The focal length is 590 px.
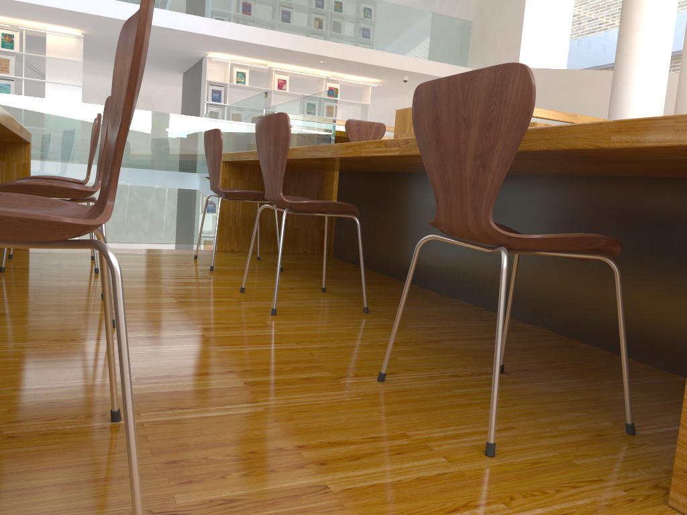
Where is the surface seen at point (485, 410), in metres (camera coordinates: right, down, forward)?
(0.31, 0.33, 1.28)

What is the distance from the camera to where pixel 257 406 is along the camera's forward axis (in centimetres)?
121

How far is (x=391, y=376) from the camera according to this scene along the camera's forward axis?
4.83 feet

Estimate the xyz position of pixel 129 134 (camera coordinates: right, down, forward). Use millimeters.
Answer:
(-1227, -705, 3407)

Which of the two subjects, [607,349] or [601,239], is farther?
[607,349]

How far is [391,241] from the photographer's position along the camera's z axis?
319cm

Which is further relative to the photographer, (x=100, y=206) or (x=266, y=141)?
(x=266, y=141)

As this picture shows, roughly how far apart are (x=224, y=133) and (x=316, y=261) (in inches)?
38.9

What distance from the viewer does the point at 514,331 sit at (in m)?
2.09

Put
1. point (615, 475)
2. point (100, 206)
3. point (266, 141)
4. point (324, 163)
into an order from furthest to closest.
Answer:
point (324, 163), point (266, 141), point (615, 475), point (100, 206)

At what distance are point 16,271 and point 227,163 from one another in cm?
148

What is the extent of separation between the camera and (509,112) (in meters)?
1.05

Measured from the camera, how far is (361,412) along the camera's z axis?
1218 mm

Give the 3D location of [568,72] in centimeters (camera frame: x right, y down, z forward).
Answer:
(303, -250, 801)

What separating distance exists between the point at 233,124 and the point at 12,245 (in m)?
3.04

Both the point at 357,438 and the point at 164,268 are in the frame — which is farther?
the point at 164,268

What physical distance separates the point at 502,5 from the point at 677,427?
9.03 metres

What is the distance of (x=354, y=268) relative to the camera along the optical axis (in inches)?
134

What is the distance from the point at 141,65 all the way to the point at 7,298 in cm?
161

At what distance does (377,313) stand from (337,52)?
23.9ft

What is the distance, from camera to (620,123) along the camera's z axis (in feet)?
3.35

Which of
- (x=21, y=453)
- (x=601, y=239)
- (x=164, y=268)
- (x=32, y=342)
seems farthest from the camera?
(x=164, y=268)

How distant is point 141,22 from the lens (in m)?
0.65
